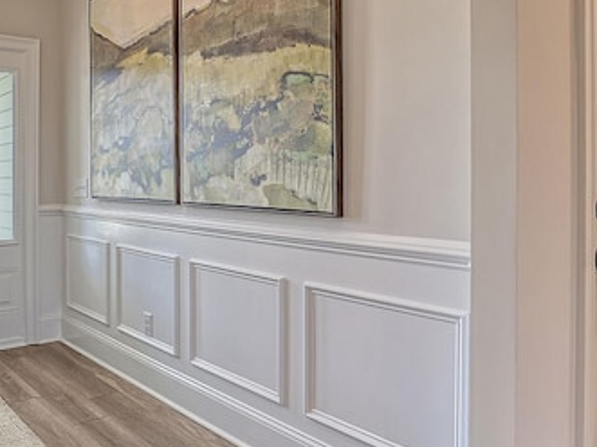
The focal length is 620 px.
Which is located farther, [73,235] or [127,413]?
[73,235]

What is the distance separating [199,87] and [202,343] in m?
1.23

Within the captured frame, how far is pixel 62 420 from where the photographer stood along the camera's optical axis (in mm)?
3005

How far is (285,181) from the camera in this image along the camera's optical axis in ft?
8.06

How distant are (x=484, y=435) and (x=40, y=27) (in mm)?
3975

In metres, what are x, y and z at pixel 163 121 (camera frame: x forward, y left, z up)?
(3.18, 0.71, 0.53)

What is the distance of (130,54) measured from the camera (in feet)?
11.3

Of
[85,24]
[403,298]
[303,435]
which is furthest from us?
[85,24]

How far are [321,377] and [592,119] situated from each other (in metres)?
1.30

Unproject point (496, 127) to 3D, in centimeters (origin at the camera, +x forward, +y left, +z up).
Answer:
(162, -49, 24)

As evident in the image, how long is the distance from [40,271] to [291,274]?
258 cm

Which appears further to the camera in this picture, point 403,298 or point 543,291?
point 403,298

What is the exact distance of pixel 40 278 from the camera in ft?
14.3

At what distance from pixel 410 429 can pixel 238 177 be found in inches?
47.9

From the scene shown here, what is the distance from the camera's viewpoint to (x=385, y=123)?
2.13 meters

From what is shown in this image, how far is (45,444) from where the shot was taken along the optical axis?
2.72 metres

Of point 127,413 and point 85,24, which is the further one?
point 85,24

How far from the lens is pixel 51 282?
440 cm

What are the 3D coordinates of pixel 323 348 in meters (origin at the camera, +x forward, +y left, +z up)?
(2.42, -0.09, -0.48)

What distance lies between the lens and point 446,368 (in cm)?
201

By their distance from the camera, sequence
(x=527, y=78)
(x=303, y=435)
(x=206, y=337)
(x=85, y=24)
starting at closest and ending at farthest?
(x=527, y=78), (x=303, y=435), (x=206, y=337), (x=85, y=24)

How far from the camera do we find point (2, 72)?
4.12m

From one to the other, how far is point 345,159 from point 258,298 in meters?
0.77
